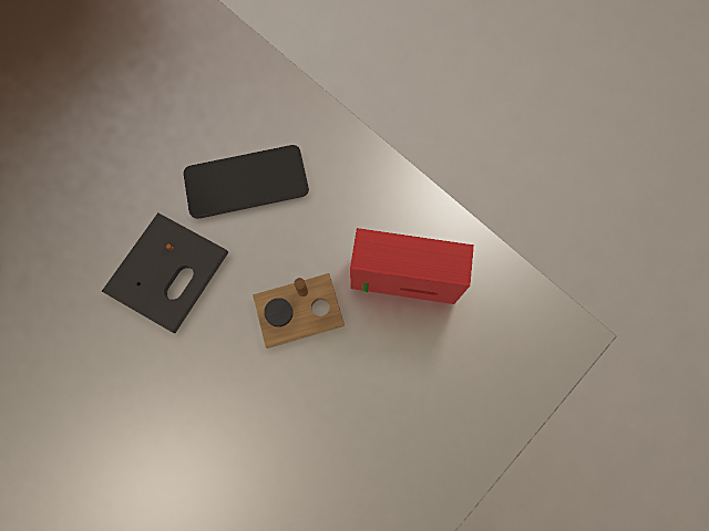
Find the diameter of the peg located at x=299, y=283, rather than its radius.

1.2 cm

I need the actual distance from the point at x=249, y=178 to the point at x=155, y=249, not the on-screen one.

14.1 cm

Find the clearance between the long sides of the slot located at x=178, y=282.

2.1 cm

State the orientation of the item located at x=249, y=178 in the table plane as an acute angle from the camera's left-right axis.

13°

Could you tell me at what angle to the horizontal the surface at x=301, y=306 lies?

0°

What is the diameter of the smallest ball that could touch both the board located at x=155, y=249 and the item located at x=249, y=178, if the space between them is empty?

1.7 cm

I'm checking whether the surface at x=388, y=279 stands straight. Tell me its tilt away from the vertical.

1°

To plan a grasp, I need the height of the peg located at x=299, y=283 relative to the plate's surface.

3.8 cm

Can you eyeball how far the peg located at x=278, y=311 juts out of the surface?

0.8 cm

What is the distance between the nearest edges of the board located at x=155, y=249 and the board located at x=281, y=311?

5.6 cm

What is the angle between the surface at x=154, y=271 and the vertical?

90°

